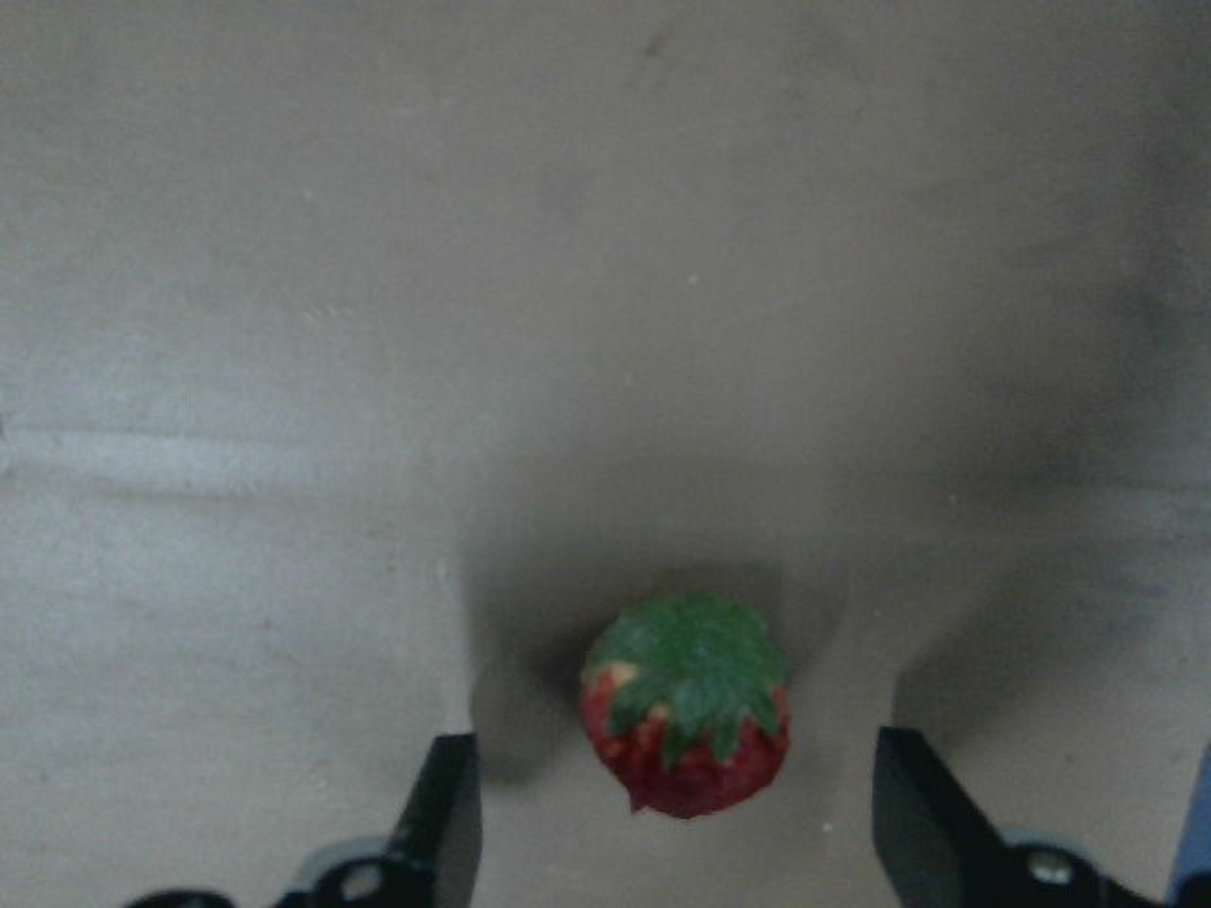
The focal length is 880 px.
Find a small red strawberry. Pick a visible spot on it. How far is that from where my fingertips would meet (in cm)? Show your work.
Where the fingertips would meet: at (674, 773), depth ≈ 16.0 cm
Small red strawberry: at (684, 695), depth ≈ 12.1 cm
Ahead = object depth − fingertip depth = 12.1 − 16.0 = -3.9 cm
Right of the fingertips ≈ -0.2 cm
Down from the fingertips ≈ -2.5 cm
Straight-line distance = √(ahead² + right² + down²) = √((-3.9)² + (-0.2)² + (-2.5)²) = 4.6 cm
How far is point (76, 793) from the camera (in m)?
0.149
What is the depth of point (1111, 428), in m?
0.138
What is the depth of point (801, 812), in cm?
15.4
